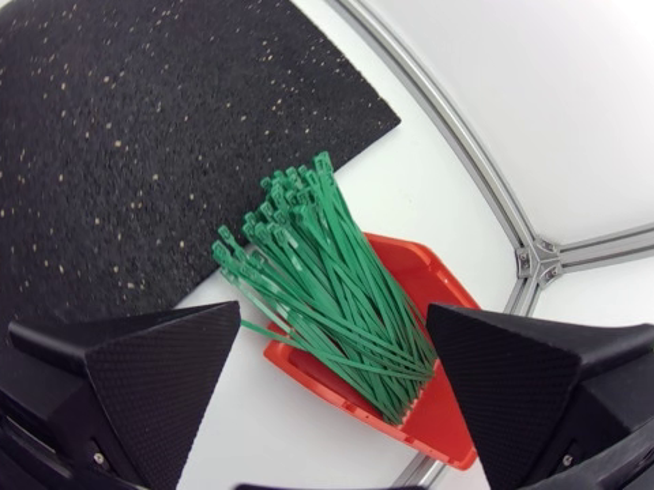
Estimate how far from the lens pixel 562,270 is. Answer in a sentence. In camera coordinates, pixel 562,270 has a depth of 448 mm.
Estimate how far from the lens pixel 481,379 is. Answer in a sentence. In camera coordinates, pixel 481,379 has a depth of 68 mm.
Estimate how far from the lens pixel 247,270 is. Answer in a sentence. In camera coordinates, pixel 247,270 has a depth of 227 mm.
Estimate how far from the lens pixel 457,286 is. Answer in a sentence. In camera coordinates, pixel 457,286 has a depth of 258 mm.
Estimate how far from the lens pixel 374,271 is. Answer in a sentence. In camera coordinates, pixel 374,271 has a depth of 276 mm.
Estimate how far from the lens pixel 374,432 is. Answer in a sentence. In camera coordinates, pixel 374,432 has a depth of 330 mm.
